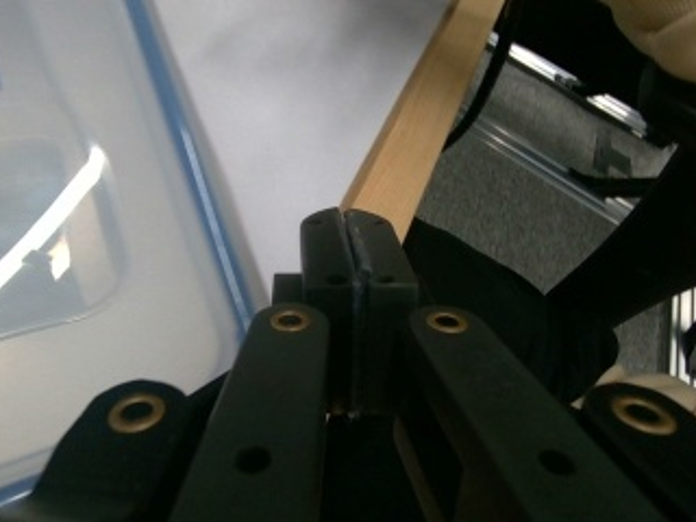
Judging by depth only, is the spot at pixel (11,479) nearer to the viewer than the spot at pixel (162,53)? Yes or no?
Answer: Yes
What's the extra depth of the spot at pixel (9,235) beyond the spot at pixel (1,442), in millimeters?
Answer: Something like 23 millimeters.
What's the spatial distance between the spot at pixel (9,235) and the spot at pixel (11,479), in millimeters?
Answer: Roughly 73 millimeters.
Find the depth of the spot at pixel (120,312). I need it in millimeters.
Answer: Roughly 145 millimeters from the viewpoint.
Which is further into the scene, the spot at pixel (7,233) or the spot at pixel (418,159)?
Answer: That's the spot at pixel (418,159).
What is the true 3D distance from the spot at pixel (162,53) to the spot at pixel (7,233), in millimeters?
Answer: About 101 millimeters.
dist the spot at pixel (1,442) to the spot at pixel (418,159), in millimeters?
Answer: approx 208 millimeters
